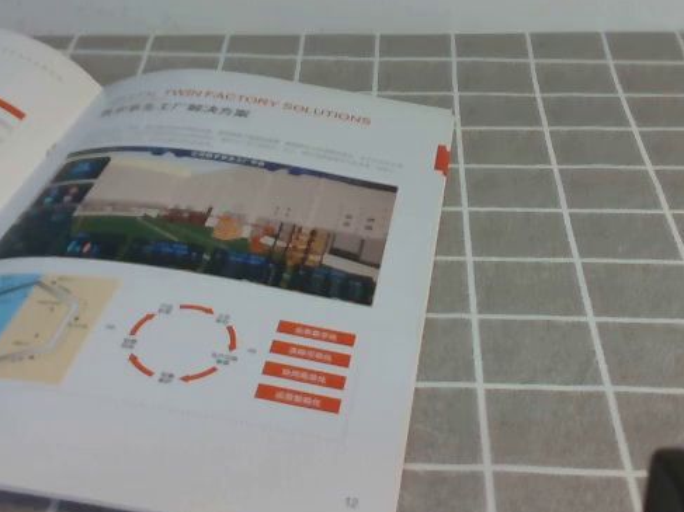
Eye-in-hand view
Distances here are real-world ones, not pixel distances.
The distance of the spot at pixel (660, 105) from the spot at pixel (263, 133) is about 233 mm.
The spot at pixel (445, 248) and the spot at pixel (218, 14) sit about 264 mm from each other.
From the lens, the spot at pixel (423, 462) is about 301 mm away.
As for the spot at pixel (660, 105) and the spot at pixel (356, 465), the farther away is the spot at pixel (660, 105).
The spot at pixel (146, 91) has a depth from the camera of 508 mm.
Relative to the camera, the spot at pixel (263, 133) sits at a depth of 473 mm.
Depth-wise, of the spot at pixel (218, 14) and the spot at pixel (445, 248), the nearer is the spot at pixel (445, 248).
